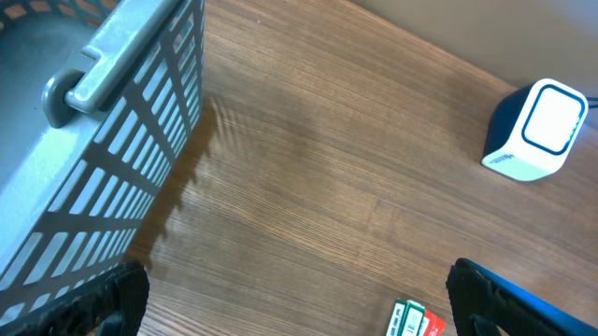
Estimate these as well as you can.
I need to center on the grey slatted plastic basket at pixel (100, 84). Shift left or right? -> left
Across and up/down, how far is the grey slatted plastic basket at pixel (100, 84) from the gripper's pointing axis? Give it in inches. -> 3 left, 2 up
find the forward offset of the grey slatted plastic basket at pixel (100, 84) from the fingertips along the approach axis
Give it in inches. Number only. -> 2
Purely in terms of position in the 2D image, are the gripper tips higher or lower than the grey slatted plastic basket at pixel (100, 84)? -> lower
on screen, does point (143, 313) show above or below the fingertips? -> below
